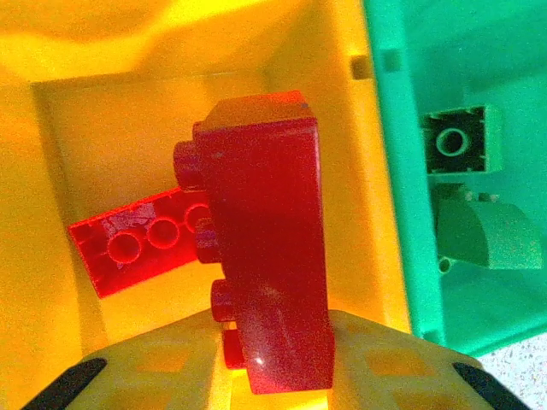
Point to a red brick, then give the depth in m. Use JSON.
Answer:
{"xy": [269, 248], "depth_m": 0.063}

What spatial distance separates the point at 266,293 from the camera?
0.221 feet

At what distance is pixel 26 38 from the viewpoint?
0.324 ft

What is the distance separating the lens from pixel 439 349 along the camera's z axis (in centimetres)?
6.6

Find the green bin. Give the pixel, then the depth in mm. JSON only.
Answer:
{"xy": [412, 213], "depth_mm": 103}

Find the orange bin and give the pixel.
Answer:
(34, 256)

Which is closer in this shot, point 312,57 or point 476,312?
point 312,57

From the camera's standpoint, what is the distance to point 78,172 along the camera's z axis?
145mm

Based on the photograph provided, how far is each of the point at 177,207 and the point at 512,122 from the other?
0.173m

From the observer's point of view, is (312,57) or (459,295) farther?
(459,295)

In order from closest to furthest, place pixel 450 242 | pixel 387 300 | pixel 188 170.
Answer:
1. pixel 188 170
2. pixel 387 300
3. pixel 450 242

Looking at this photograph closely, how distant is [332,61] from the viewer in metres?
0.101

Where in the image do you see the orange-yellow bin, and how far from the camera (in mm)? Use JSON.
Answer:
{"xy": [51, 256], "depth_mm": 124}

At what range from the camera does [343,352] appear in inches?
2.60

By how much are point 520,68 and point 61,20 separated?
0.653ft

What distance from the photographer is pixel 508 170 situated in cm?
17.7

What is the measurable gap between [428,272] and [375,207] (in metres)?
0.028

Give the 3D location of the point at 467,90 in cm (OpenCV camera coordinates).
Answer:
(11.3, -6.7, 19.1)

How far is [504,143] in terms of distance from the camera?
0.176m

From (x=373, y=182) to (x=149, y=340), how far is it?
0.073 metres

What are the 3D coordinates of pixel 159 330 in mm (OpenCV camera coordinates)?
(-26, 28, 75)
